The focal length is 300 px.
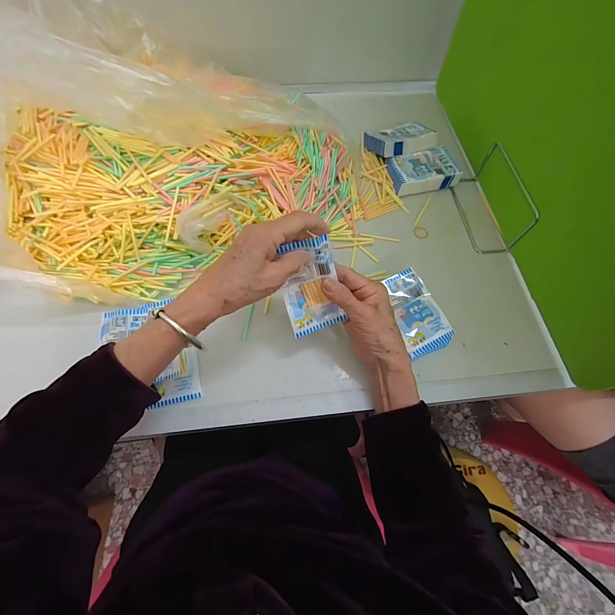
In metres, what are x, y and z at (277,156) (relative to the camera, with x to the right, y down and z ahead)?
(-0.047, -0.234, 0.469)

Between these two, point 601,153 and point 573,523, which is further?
point 573,523

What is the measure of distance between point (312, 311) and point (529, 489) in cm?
86.3

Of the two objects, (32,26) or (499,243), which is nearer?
(32,26)

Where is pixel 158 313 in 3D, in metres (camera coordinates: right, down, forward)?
(-0.120, 0.005, 0.243)

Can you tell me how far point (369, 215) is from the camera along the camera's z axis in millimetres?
480

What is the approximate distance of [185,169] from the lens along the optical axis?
0.41 m

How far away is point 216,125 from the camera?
438 mm

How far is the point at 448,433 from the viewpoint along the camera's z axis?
2.764ft

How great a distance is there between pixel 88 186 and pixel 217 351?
27.3 centimetres

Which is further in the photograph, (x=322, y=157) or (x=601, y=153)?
(x=322, y=157)

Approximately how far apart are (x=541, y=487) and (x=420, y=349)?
29.43 inches

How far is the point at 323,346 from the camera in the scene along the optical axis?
1.276 feet

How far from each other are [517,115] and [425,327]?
35.4cm

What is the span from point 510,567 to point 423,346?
529mm

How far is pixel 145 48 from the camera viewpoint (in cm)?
48.1

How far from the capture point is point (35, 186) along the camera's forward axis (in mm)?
395

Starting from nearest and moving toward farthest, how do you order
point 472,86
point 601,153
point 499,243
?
point 601,153 < point 499,243 < point 472,86

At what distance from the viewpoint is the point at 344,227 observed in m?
0.46

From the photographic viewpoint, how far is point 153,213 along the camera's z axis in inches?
15.86

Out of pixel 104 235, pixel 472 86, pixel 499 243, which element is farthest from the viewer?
pixel 472 86

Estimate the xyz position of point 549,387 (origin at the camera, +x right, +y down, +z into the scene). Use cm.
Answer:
(30.7, 10.1, 38.3)

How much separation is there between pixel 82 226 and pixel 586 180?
590 millimetres
